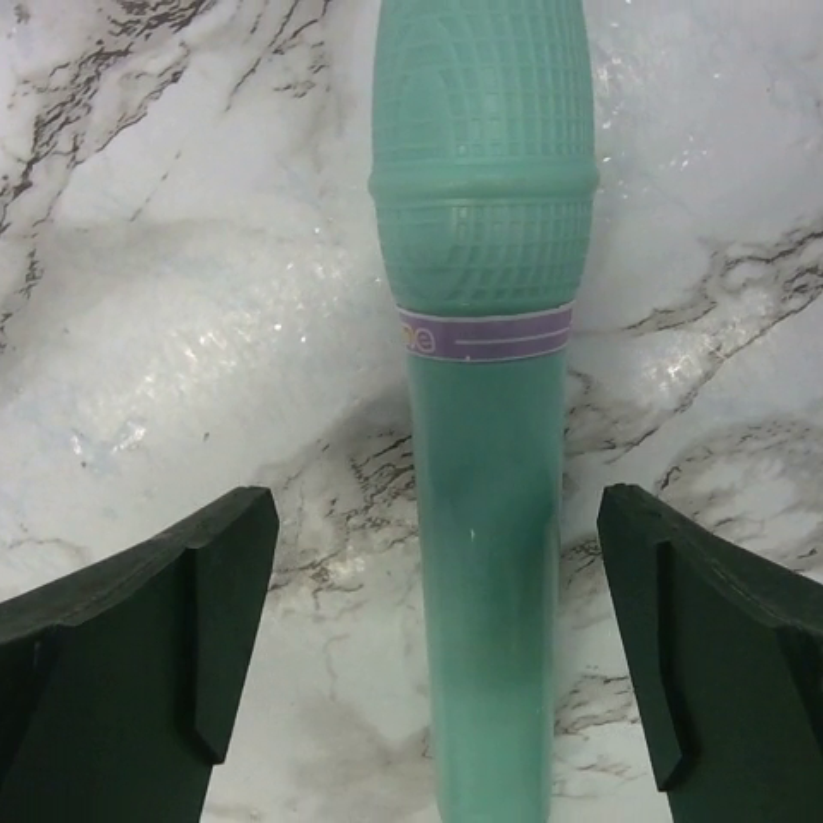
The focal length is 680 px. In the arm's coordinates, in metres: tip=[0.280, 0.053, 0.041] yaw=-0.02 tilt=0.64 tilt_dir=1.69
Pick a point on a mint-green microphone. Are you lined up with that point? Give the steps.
Mint-green microphone: pixel (484, 175)
Spot straight below the gripper: (436, 504)
Offset right in the image ~ 0.012 m
Offset up in the image ~ 0.066 m
Image right, in the arm's axes = (cos(yaw), sin(yaw)) = (cos(-0.02), sin(-0.02)) = (1.000, -0.020)
Image up, in the arm's axes = (-sin(yaw), cos(yaw)) = (0.020, 1.000)
Move = offset right * image right + offset up * image up = 0.012 * (1.000, -0.020) + 0.066 * (0.020, 1.000) = (0.013, 0.066) m
Target = tip + move = (0.280, 0.053) + (0.013, 0.066) = (0.293, 0.119) m
Distance to move = sqrt(0.013**2 + 0.066**2) = 0.067 m
Lined up (within 0.02 m)? 0.067 >= 0.02, so no
